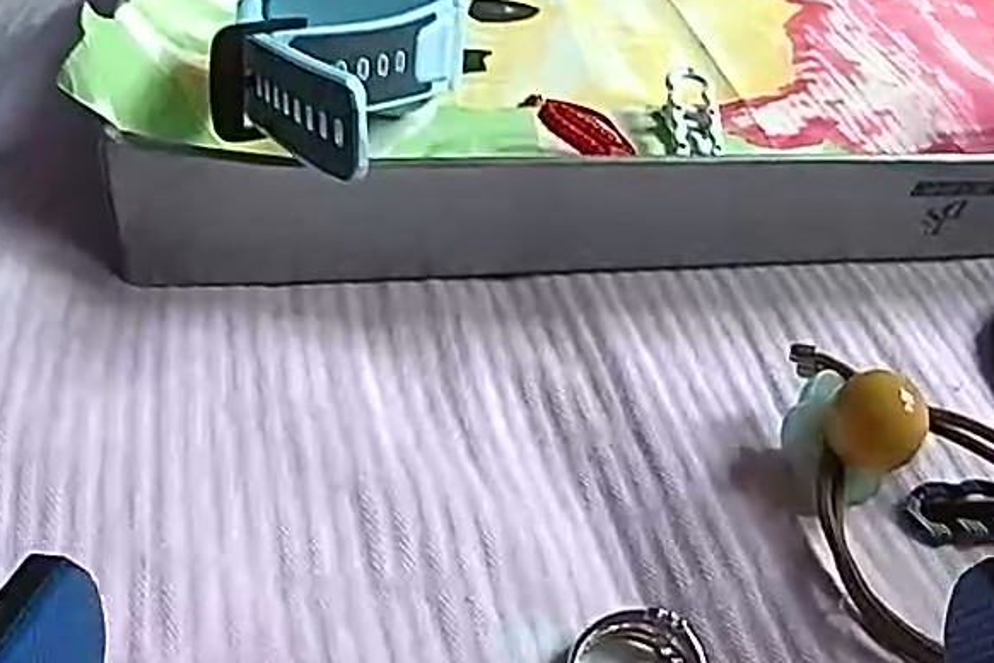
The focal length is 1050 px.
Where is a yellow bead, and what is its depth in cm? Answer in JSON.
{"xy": [873, 426], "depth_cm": 16.8}
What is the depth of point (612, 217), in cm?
21.2
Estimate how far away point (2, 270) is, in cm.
19.4
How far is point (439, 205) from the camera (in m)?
0.204
